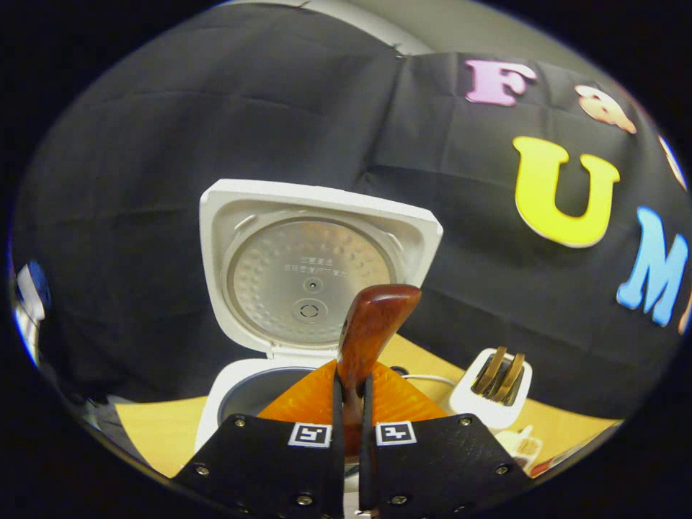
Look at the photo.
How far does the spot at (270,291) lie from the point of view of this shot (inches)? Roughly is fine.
Depth: 9 in.
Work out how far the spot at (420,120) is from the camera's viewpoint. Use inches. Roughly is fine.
It's roughly 26 in from the lens.
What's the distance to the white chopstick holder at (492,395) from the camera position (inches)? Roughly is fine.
Roughly 9 in from the viewpoint.
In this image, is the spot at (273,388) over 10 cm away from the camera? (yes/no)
yes
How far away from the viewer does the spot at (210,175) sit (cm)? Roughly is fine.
That's 65 cm.
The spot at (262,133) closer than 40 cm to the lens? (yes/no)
no
